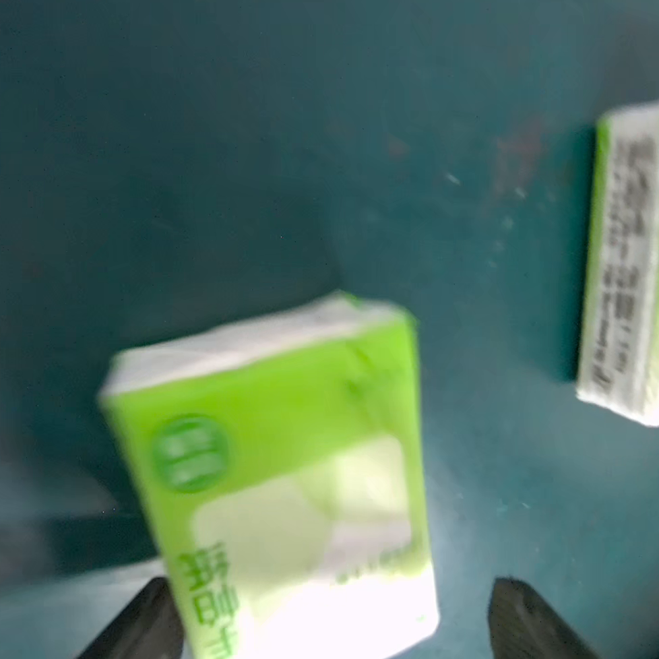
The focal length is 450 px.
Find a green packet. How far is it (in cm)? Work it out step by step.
Location: (262, 416)
Endpoints: (161, 553), (421, 466)
Size in pixels = sqrt((421 - 161)^2 + (553 - 466)^2) = 274 px
Real size ≈ 4.6 cm
Depth = focal length * real size / size in pixels = 450 * 4.6 / 274 = 7.6 cm
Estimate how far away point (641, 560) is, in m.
0.181
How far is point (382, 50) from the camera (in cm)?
9.2
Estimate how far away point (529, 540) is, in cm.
15.0
